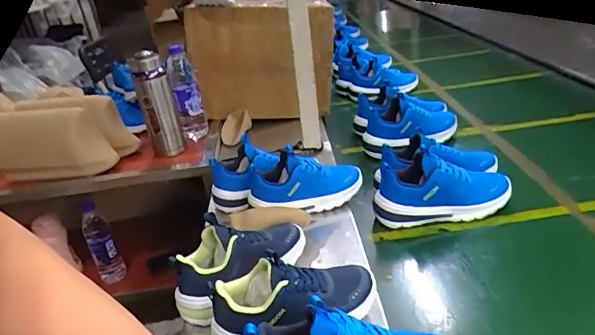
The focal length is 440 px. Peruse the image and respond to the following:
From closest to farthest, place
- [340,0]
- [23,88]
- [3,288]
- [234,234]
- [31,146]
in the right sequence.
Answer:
[3,288], [234,234], [31,146], [23,88], [340,0]

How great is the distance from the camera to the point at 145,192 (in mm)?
1294

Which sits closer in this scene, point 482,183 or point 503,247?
point 503,247

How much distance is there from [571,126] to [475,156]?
40.8 centimetres

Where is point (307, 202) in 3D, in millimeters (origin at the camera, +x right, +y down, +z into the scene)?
(17, 61, 774)

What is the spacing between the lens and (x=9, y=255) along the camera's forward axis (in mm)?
295

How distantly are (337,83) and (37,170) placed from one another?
877mm

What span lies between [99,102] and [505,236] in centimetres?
88.2

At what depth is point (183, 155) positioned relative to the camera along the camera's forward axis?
1.037 m

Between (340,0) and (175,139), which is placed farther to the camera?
(340,0)

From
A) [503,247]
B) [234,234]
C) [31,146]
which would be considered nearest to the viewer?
[234,234]

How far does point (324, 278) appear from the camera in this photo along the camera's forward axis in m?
0.552

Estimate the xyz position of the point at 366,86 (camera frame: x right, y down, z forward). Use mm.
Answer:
(231, -270, 1470)

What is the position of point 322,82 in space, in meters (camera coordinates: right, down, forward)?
(0.068, -0.230, 1.186)

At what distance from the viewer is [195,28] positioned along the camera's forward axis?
41.98 inches

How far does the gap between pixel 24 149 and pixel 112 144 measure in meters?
0.190

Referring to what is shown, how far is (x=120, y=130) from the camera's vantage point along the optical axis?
1.010 metres

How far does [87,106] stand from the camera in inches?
38.38

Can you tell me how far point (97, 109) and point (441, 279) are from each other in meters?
0.797

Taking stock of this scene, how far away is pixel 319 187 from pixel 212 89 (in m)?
0.488

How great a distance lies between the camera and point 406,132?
1.007m

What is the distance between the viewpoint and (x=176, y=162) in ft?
3.385
